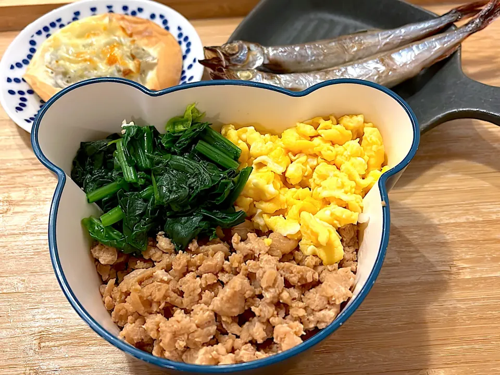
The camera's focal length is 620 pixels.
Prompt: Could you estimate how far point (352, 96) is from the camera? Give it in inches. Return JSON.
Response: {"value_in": 10.8}

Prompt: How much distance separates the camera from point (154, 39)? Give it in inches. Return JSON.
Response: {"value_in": 13.9}

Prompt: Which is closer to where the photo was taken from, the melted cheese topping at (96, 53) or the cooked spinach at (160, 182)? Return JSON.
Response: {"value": "cooked spinach"}

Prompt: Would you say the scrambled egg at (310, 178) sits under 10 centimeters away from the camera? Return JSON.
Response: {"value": false}

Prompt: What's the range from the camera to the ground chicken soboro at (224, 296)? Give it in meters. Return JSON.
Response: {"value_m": 0.236}

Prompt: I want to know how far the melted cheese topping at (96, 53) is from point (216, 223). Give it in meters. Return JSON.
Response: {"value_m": 0.143}

